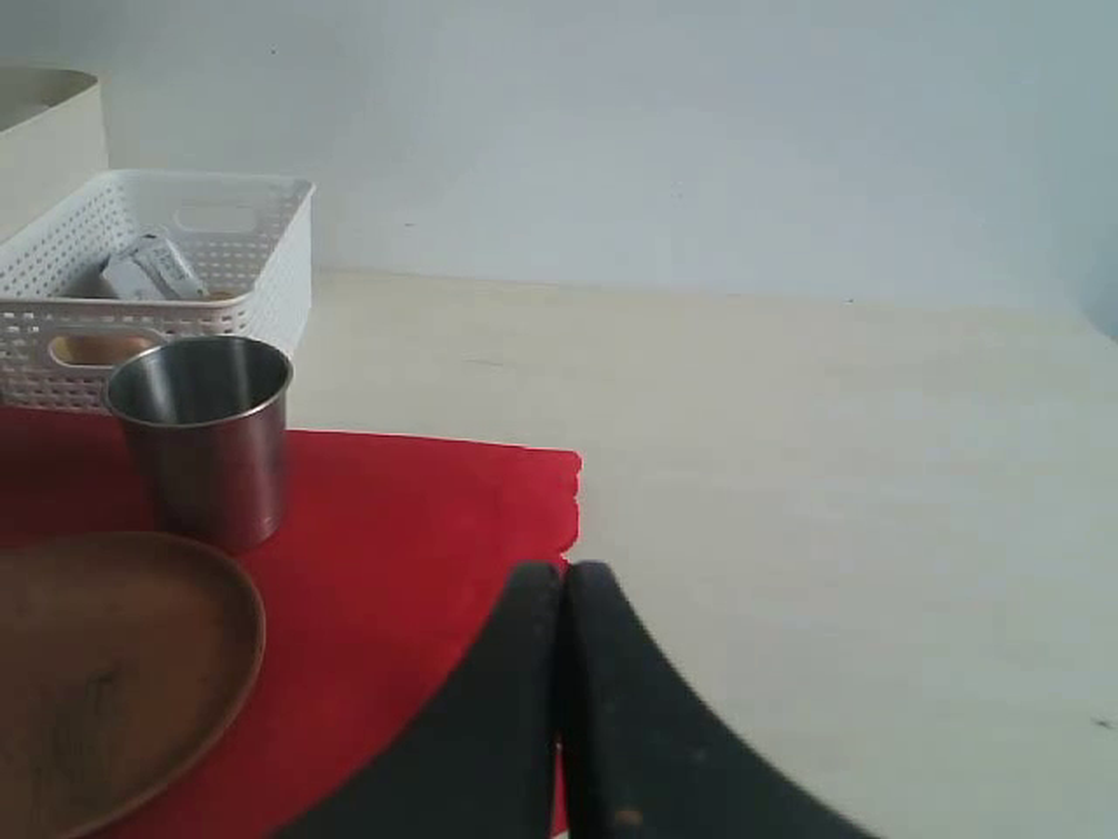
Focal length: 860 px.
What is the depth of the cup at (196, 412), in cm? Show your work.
Actual span ≈ 9.3 cm
Opposite edges: (190, 535), (200, 338)
Apparent span = sqrt((200 - 190)^2 + (535 - 338)^2) = 197 px
Depth = focal length * actual span / apparent span = 860 * 9.3 / 197 = 40.6 cm
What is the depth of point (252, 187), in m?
0.615
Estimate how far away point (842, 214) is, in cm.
65.6
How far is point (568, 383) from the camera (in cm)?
56.6
